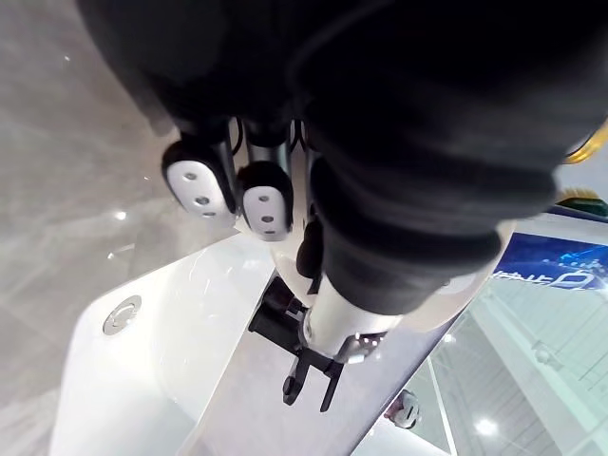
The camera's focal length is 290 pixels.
Prompt: What's the camera's distance to the spot at 161,83, in cm? Write numbers in words.
Response: seven centimetres

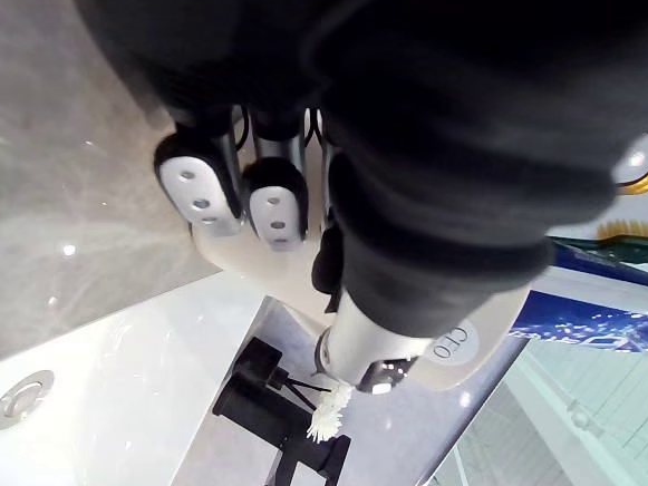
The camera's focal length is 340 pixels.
Prompt: What's the camera's distance to the spot at 239,15, in cm? Write numbers in words.
Response: six centimetres

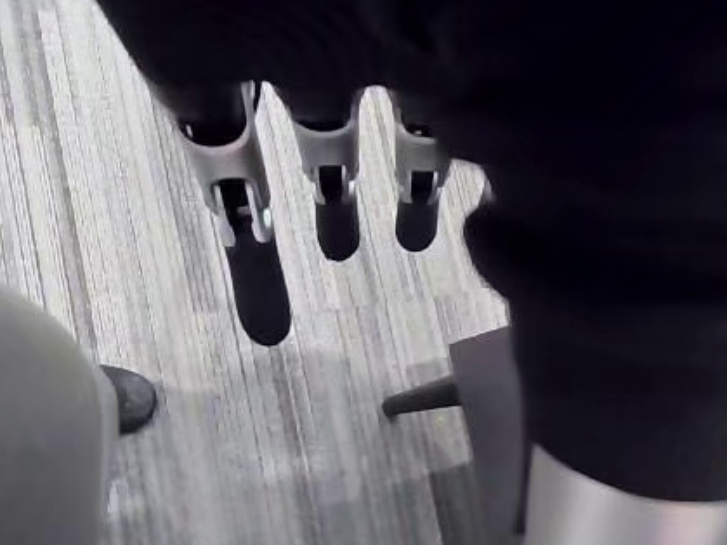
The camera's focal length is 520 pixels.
Prompt: What's the camera's distance to the spot at 717,266, in cm? Write numbers in words.
Response: six centimetres

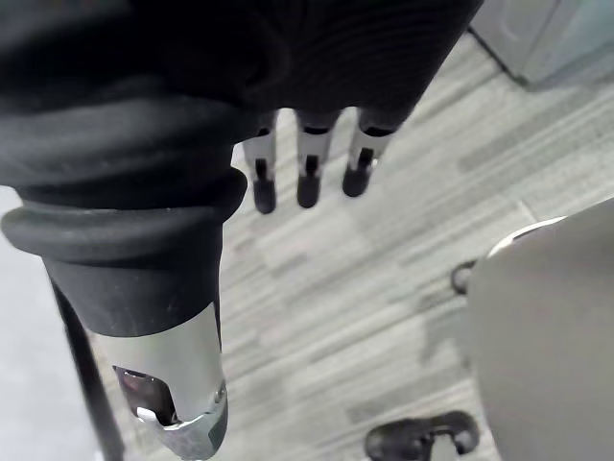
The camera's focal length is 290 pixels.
Prompt: What's the camera's distance to the spot at 256,248, in cm? Write numbers in words.
Response: sixty-five centimetres

